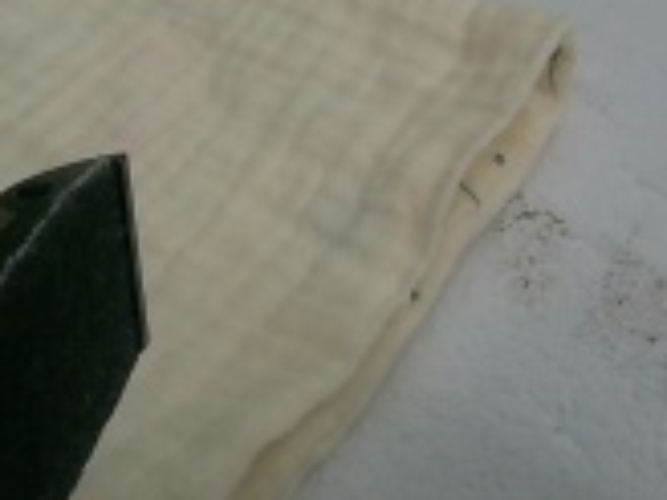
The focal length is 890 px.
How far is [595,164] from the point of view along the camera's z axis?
175mm

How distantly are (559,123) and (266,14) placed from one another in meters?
0.07

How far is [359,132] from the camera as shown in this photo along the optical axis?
0.18 metres

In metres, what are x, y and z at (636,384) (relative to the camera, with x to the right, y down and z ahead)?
(0.051, 0.022, 0.148)

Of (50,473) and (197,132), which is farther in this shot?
(197,132)

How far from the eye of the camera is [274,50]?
0.20 meters

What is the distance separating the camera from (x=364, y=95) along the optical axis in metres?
0.19

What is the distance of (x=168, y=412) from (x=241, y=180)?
0.05 metres

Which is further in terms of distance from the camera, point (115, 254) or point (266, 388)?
point (266, 388)

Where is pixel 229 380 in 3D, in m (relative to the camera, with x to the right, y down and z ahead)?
(-0.017, 0.022, 0.155)

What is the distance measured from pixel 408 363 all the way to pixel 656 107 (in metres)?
0.08

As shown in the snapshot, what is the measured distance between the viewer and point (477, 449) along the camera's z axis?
0.14 metres

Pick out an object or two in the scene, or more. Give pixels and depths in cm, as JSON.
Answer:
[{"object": "cloth", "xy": [50, 123], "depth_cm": 19.3}]

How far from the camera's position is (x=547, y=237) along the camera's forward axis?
0.543 feet

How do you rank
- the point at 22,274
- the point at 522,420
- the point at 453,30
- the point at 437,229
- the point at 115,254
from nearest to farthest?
the point at 22,274 < the point at 115,254 < the point at 522,420 < the point at 437,229 < the point at 453,30

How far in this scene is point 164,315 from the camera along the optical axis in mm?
163

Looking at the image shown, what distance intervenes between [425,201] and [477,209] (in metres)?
0.01

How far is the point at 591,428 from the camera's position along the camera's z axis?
5.67 inches
